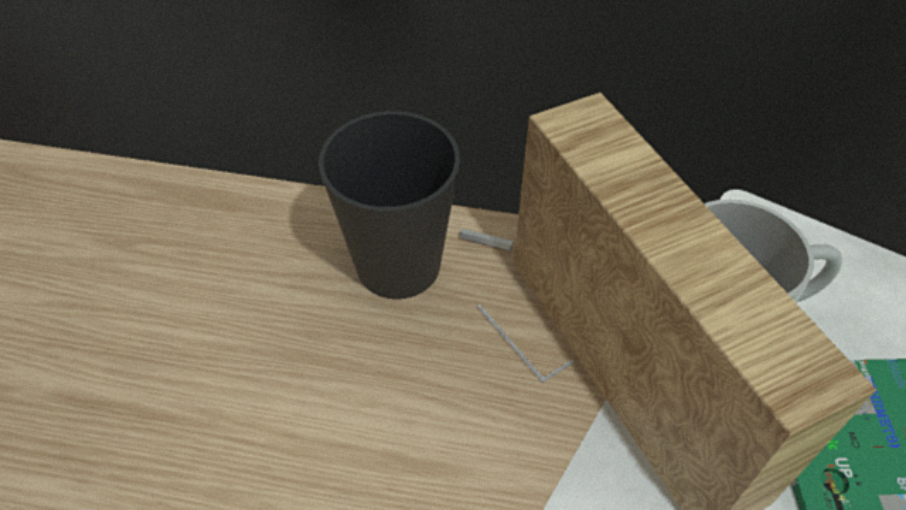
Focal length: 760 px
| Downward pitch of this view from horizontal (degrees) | 52 |
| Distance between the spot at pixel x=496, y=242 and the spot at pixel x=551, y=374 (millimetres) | 114 |
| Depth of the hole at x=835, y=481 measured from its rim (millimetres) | 5 |
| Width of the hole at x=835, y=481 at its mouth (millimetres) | 16 |
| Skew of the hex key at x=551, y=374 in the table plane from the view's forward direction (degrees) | 35 |
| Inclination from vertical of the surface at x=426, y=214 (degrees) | 7 |
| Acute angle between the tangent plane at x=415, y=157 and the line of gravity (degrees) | 7 |
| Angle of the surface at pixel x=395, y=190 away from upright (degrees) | 7 |
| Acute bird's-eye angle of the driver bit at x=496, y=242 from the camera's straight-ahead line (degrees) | 72 |
